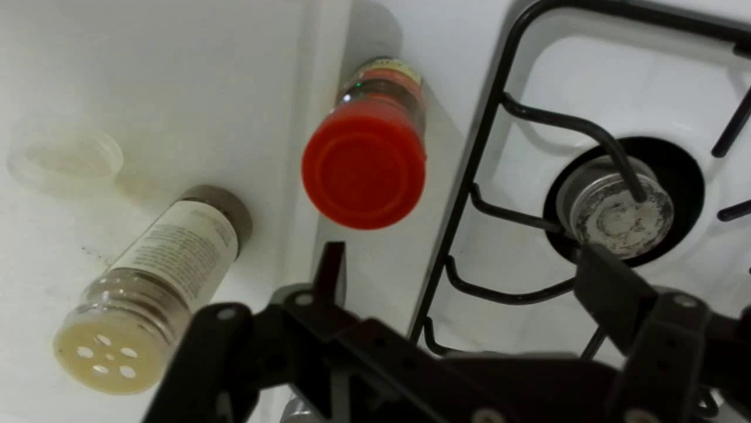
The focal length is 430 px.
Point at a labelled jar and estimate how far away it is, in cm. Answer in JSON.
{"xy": [176, 259], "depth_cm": 18.4}
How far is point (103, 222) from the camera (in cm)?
26.0
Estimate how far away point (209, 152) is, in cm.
23.3
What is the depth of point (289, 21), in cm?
19.9
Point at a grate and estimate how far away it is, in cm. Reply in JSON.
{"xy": [513, 297], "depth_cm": 27.9}
